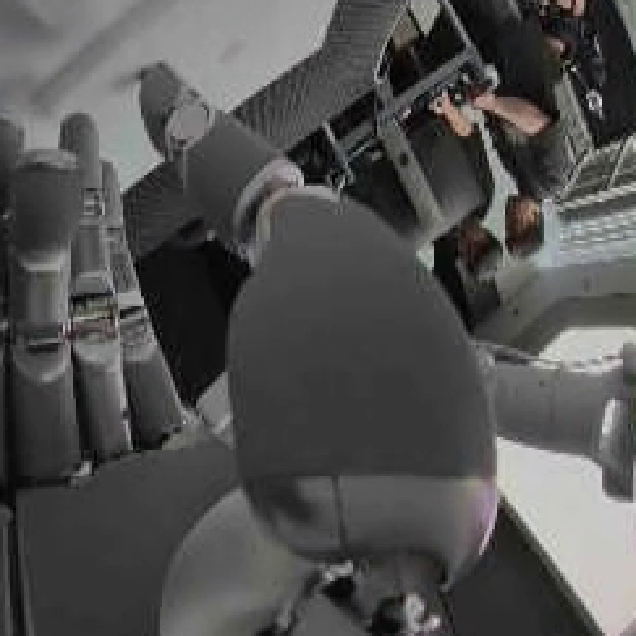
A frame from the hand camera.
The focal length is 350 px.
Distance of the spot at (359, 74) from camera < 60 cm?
Yes

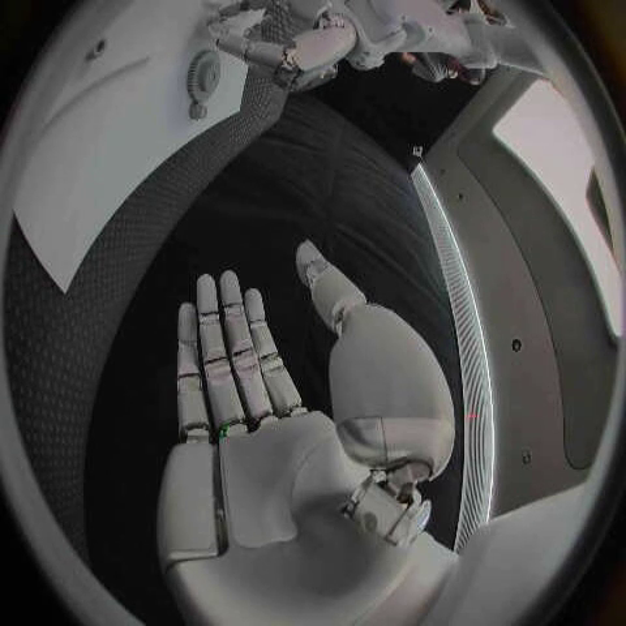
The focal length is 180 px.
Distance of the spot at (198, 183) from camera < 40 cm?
Yes

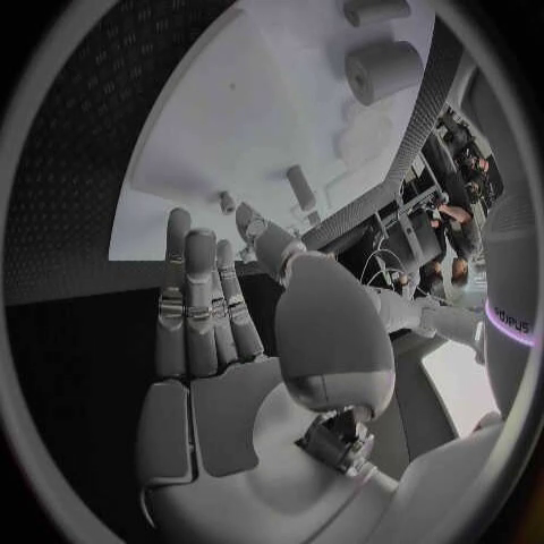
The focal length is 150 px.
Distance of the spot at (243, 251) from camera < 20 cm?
No

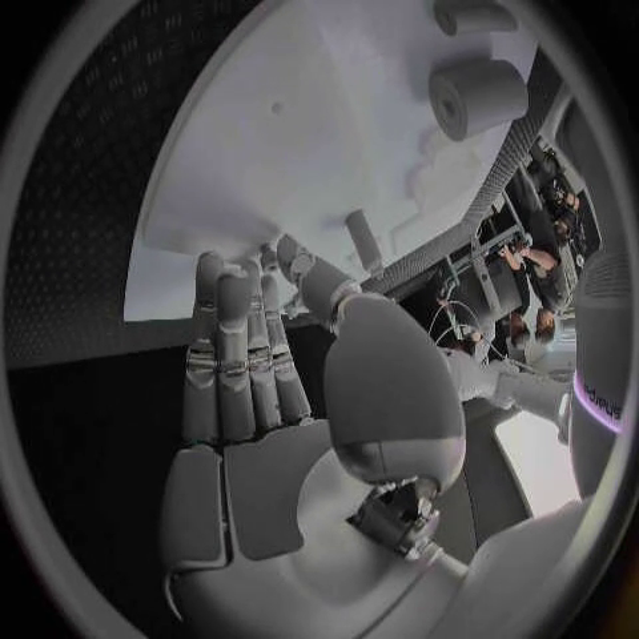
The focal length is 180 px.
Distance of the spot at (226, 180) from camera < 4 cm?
No

